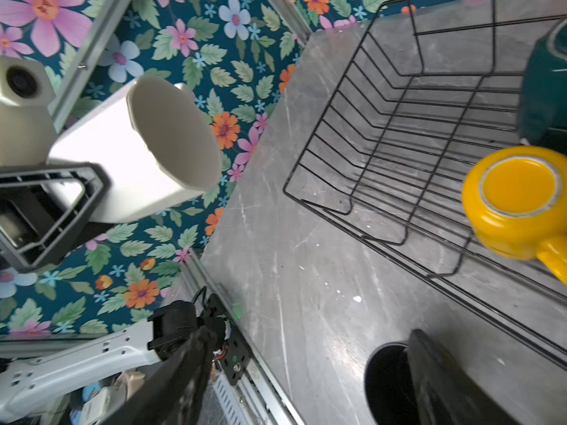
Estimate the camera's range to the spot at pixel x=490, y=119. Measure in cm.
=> 30.5
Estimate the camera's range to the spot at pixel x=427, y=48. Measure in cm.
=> 41.1
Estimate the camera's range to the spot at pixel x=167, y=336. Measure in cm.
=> 43.6
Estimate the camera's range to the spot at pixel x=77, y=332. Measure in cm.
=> 69.5
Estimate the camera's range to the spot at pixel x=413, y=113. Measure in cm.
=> 38.9
